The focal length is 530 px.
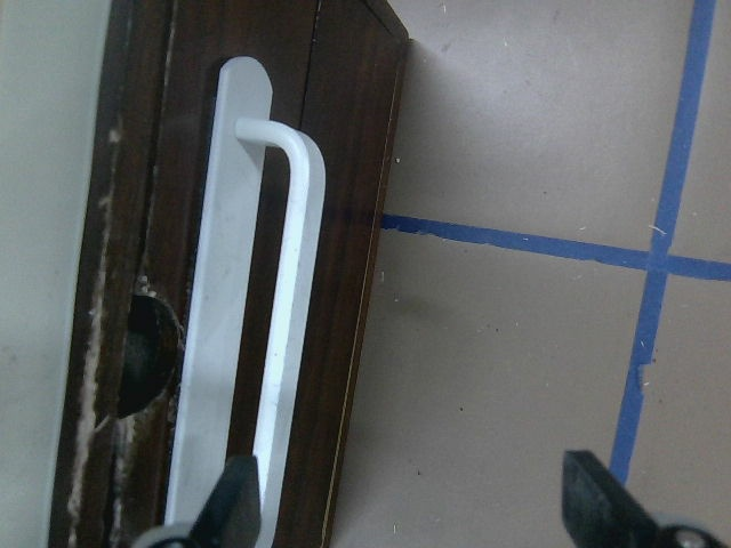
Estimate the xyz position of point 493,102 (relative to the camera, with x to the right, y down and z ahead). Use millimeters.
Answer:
(74, -102, 310)

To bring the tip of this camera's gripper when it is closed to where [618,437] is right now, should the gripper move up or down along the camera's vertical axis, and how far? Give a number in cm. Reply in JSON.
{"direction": "down", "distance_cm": 3.0}

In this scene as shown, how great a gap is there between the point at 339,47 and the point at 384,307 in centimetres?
15.7

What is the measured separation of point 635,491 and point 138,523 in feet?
0.812

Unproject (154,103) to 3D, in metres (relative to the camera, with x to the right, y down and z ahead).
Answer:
(-0.062, -0.050, 0.154)

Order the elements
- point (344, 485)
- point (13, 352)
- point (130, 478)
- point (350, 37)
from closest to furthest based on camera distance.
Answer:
point (13, 352)
point (130, 478)
point (350, 37)
point (344, 485)

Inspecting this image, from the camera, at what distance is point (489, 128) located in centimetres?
31.2

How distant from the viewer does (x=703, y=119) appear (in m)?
0.270

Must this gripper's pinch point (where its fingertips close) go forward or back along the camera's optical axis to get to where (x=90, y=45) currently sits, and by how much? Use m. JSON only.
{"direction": "back", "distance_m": 0.020}

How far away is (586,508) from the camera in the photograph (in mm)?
130

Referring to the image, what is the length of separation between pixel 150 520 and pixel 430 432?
0.608 feet

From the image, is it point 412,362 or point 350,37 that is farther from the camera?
point 412,362

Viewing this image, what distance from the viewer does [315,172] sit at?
17.9 cm

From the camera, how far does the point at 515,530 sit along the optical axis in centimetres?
30.8

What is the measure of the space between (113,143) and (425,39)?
9.25 inches

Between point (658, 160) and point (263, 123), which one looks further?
point (658, 160)

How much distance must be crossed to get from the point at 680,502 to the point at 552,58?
24.9 centimetres

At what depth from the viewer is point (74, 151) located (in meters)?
0.143

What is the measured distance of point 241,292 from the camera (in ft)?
0.658

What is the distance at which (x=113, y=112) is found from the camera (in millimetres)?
145

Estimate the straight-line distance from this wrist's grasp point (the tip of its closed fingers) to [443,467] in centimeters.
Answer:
17.8

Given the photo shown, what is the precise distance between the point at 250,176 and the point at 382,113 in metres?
0.141

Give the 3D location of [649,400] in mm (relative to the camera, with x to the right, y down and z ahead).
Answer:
(150, 66, 281)

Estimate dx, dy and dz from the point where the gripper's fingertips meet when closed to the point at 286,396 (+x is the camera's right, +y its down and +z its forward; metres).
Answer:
(-0.041, -0.016, 0.025)

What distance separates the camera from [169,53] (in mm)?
156

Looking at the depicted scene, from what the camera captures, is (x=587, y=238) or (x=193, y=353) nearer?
(x=193, y=353)

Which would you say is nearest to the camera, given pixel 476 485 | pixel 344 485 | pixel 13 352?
pixel 13 352
